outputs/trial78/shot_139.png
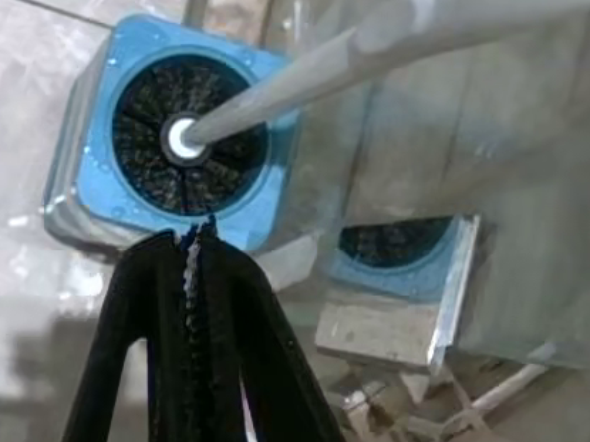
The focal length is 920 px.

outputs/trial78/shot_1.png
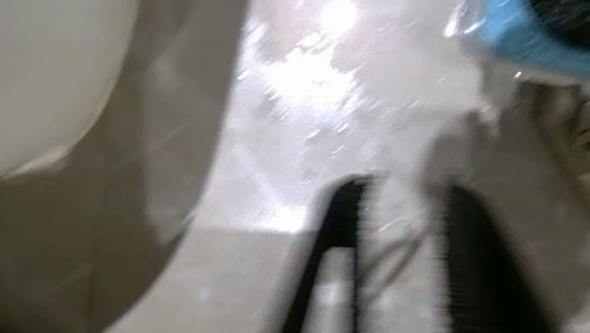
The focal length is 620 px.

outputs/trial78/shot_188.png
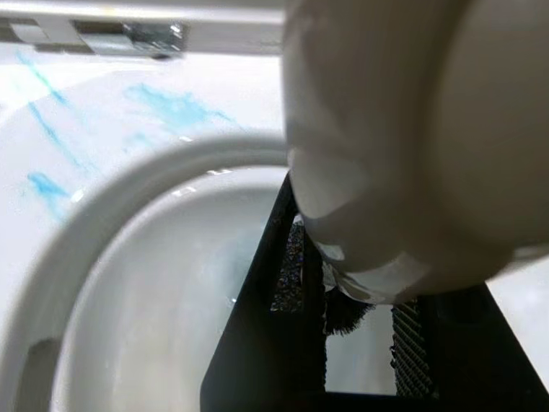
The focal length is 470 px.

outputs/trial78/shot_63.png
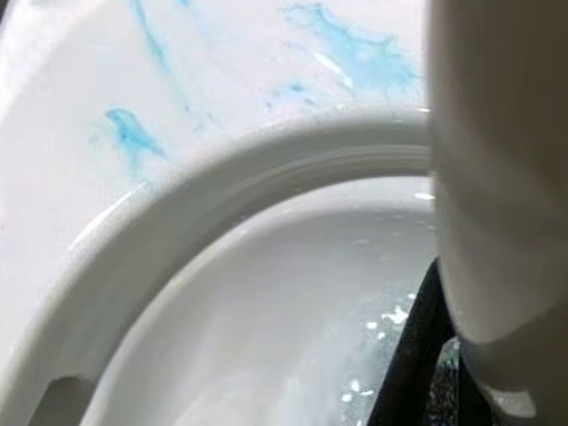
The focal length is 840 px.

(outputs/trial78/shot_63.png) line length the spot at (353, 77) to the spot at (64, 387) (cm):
17.2
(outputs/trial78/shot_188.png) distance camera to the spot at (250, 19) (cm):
26.0
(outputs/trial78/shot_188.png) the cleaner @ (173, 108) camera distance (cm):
29.3
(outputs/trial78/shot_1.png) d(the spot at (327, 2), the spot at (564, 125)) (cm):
19.6
